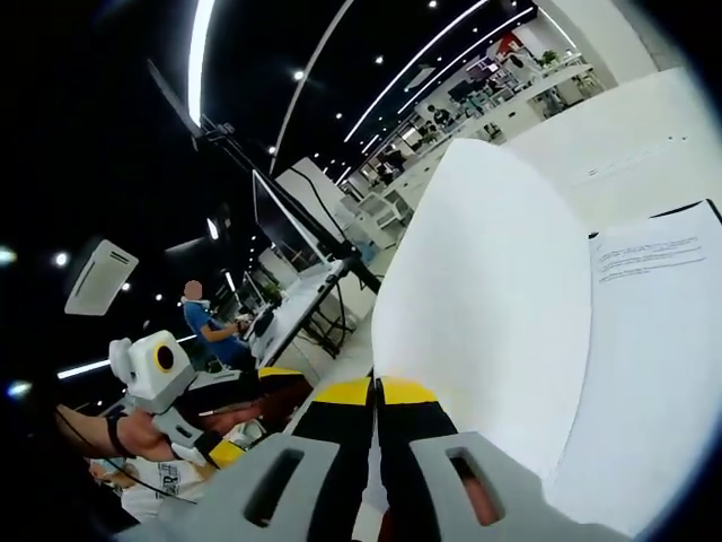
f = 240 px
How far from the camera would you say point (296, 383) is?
~0.221 m.
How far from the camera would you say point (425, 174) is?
~2.356 m.
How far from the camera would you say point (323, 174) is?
~4.494 m.
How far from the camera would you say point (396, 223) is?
~3.284 m.
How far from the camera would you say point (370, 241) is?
~4.009 m.
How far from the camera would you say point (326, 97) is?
~3.241 m.
